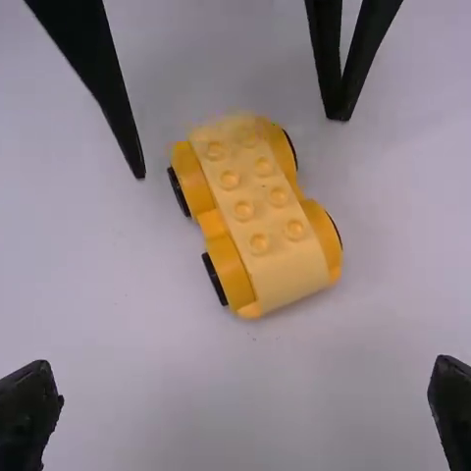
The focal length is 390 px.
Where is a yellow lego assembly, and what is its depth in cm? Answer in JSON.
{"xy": [273, 254], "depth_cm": 15.6}
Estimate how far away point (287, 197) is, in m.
0.162
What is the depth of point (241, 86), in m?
0.229
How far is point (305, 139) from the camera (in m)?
0.217
